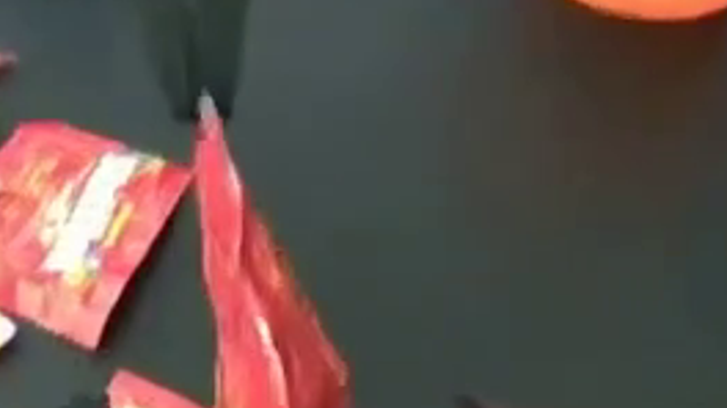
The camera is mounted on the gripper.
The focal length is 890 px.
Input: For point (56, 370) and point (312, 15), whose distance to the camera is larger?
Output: Point (312, 15).
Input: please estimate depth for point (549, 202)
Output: 35.4 cm.
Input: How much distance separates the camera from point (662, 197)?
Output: 36.2 cm.
